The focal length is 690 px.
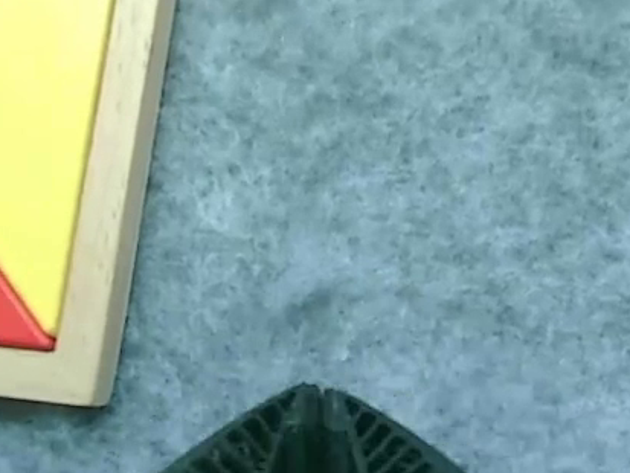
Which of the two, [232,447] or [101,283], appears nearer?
[232,447]

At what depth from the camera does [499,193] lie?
136mm

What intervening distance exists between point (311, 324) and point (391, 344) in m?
0.016

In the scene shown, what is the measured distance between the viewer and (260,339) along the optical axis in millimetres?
137

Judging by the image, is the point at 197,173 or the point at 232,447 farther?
the point at 197,173

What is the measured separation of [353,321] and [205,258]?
33mm

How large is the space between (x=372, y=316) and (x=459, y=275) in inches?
0.75

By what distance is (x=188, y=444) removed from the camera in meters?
0.135

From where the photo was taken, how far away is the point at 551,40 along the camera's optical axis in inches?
5.52

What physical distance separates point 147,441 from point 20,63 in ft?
0.265

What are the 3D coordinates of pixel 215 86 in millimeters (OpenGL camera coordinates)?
(-21, 32, -150)

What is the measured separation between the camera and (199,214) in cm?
14.5

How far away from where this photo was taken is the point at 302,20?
14.9cm

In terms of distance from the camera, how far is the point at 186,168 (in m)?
0.147

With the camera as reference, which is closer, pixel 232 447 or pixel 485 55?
pixel 232 447

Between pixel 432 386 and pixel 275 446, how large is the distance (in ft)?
0.124

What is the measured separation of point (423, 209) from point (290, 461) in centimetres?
5.6

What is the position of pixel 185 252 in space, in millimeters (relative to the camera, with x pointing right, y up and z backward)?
(-27, -3, -144)

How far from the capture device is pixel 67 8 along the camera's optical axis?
148 millimetres

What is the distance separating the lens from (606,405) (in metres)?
0.124

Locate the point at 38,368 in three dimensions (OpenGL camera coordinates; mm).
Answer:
(-52, -25, -134)
